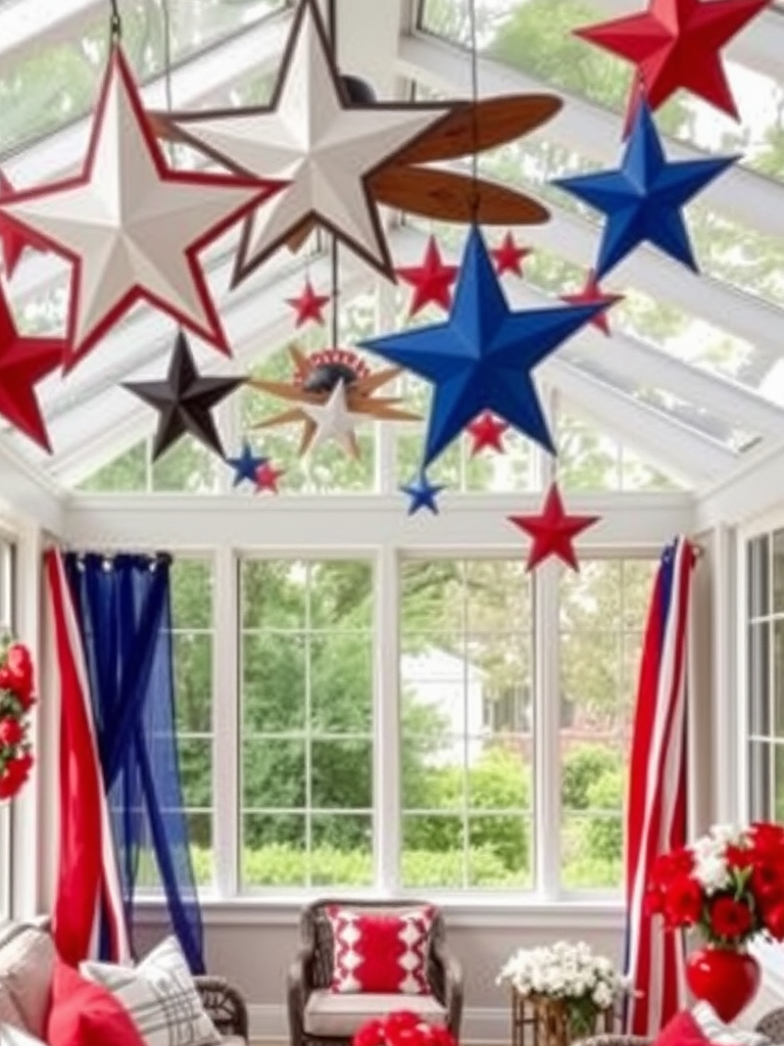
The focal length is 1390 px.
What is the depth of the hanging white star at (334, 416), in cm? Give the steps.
Endpoints: (342, 378), (346, 452)
Actual size ≈ 22.2 cm
Apparent size = sqrt((346 - 342)^2 + (452 - 378)^2) = 74 px
Distance from the camera = focal length * actual size / apparent size = 1390 * 22.2 / 74 = 417.0 cm
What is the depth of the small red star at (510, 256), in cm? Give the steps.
Endpoints: (510, 232), (510, 274)
Actual size ≈ 11.8 cm
Apparent size = 274 - 232 = 42 px
Distance from the camera = focal length * actual size / apparent size = 1390 * 11.8 / 42 = 390.5 cm
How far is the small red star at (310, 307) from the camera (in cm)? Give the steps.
Endpoints: (307, 280), (307, 323)
Actual size ≈ 14.6 cm
Apparent size = 323 - 280 = 43 px
Distance from the camera = focal length * actual size / apparent size = 1390 * 14.6 / 43 = 472.0 cm
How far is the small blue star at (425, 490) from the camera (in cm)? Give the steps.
Endpoints: (399, 490), (444, 490)
Actual size ≈ 17.0 cm
Apparent size = 444 - 399 = 45 px
Distance from the camera = focal length * actual size / apparent size = 1390 * 17.0 / 45 = 525.1 cm
